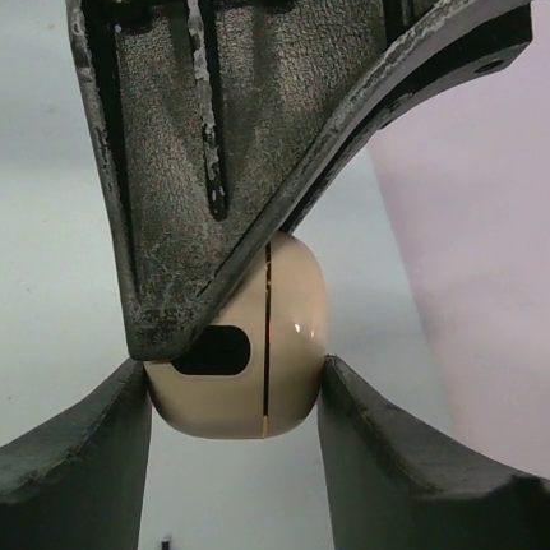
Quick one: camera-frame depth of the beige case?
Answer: 12.9 cm
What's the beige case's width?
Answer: 4.8 cm
